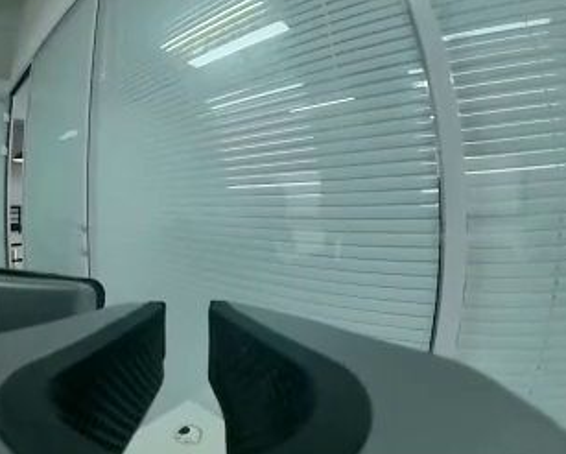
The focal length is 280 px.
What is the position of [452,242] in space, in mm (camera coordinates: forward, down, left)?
(413, 29, -251)

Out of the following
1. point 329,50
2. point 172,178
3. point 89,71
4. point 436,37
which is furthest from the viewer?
point 89,71

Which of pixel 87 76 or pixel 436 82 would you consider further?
pixel 87 76

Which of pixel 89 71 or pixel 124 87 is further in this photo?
pixel 89 71

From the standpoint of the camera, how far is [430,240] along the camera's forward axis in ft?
1.53

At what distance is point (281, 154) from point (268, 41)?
25.2 centimetres

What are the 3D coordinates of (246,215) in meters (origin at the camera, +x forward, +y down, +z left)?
(0.605, -0.025, 0.078)

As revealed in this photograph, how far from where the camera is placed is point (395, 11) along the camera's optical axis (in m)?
0.41

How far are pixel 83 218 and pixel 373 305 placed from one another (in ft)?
3.28

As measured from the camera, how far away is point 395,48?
0.43 metres

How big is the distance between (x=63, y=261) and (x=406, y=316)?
1294 millimetres

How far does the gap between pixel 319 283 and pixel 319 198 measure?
0.16m

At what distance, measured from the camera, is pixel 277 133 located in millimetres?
552

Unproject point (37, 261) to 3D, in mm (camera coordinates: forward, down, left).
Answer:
(1199, 264, 1349)

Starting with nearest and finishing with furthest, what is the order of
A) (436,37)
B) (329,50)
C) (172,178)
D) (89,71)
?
(436,37), (329,50), (172,178), (89,71)

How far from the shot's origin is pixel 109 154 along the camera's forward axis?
80.4 cm

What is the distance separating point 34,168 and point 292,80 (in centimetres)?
160.9

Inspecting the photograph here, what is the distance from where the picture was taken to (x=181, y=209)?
68.1 centimetres

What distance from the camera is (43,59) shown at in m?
1.12

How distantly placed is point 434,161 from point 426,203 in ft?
0.22

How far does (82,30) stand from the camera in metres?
0.86

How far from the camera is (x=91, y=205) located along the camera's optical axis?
874mm

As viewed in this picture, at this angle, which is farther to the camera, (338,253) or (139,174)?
(139,174)
